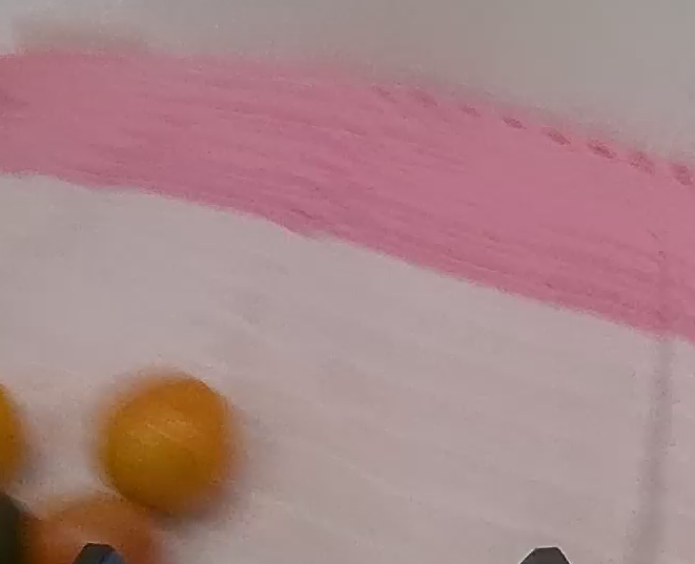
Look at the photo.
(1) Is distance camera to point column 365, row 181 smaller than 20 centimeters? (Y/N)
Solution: N
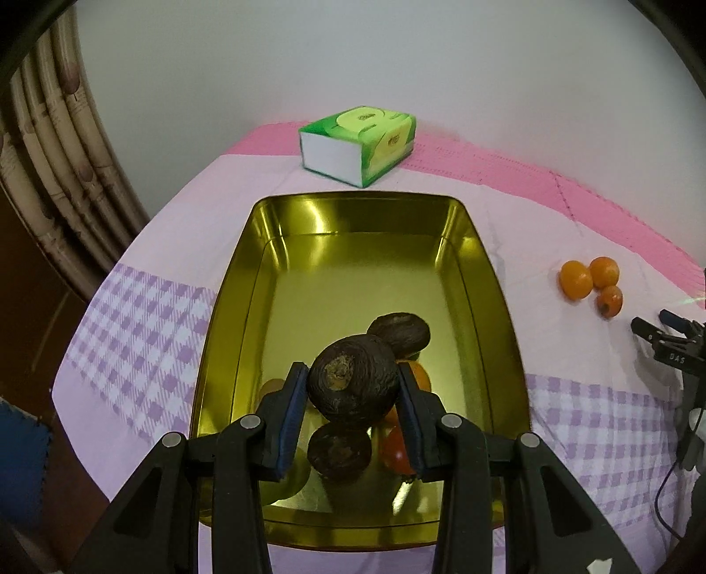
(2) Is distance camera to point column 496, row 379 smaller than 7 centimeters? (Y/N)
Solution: N
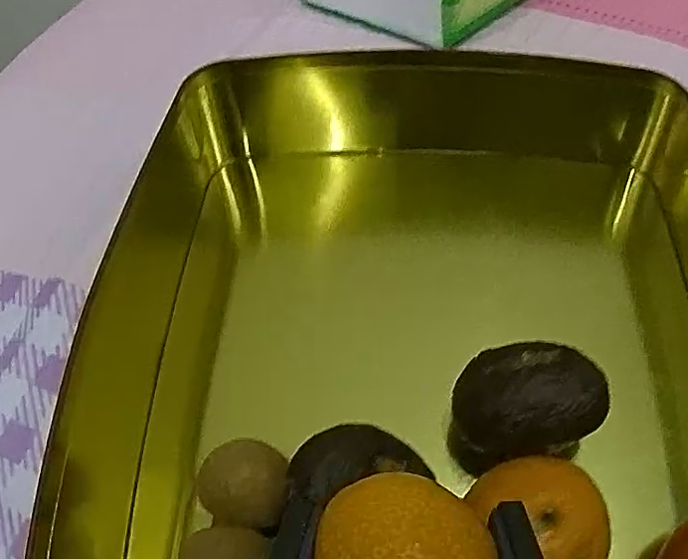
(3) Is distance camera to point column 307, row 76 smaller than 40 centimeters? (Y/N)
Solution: Y
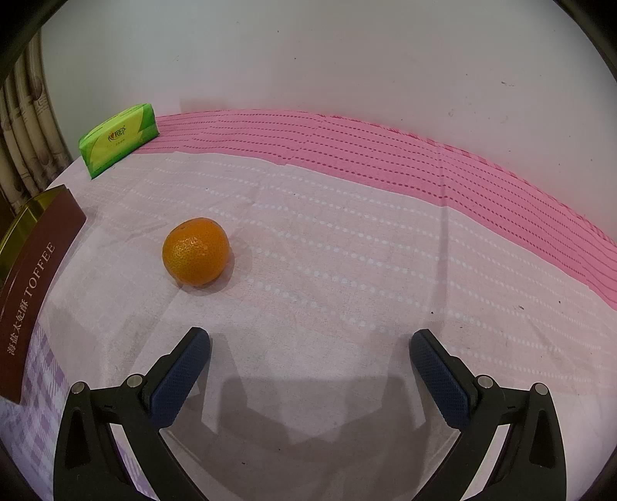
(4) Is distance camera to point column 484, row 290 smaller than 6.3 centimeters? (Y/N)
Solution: N
